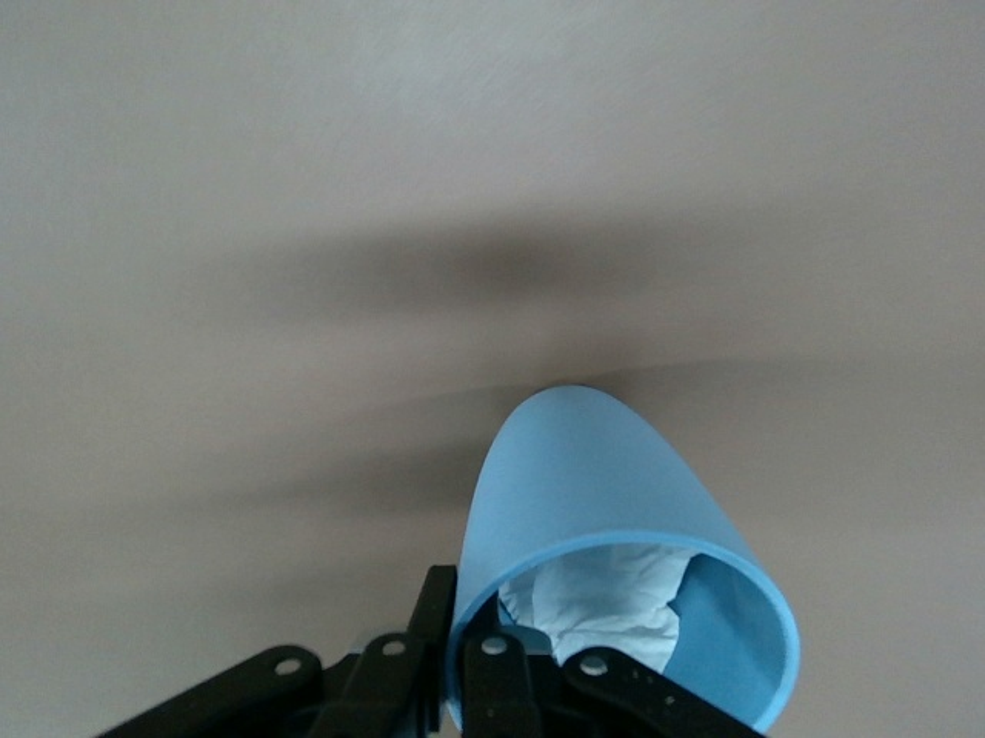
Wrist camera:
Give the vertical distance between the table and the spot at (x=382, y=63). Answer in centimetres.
0.0 cm
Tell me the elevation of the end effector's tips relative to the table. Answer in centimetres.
8.6 cm
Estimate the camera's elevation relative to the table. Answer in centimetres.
21.6 cm
